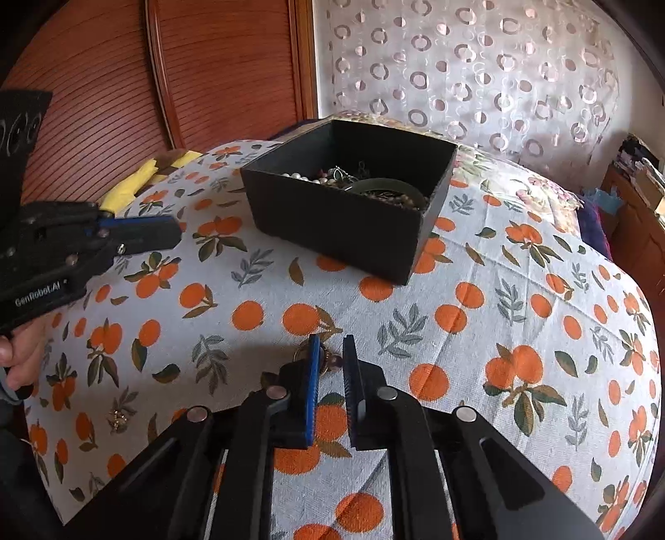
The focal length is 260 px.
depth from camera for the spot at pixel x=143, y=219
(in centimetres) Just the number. 11.0
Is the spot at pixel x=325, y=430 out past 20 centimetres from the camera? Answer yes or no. No
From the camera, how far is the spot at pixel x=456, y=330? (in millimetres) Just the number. 134
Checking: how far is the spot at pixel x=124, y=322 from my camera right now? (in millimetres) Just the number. 147
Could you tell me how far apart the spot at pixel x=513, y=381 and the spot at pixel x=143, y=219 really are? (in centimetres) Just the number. 22.4
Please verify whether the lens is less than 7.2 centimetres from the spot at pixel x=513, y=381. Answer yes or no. No
